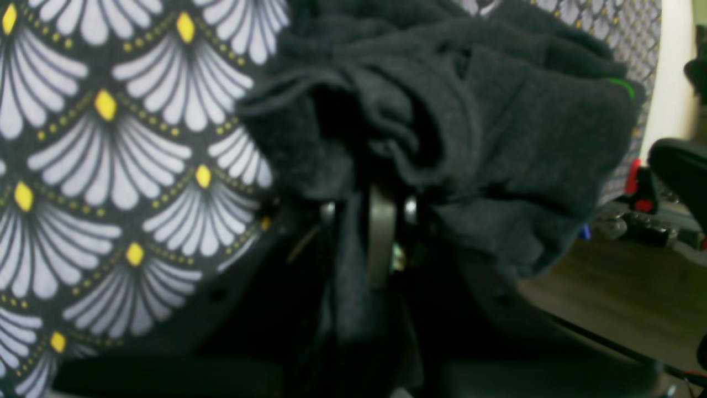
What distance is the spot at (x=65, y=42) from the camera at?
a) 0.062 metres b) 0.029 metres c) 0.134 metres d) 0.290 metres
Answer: a
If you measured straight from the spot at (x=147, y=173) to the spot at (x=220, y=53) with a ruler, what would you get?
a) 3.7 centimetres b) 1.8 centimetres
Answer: a
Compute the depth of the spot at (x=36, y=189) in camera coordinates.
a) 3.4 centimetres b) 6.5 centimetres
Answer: b
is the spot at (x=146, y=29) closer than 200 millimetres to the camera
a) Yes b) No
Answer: a
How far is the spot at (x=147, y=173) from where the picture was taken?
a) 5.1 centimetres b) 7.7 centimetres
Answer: b
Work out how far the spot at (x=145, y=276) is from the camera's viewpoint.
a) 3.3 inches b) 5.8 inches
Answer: a
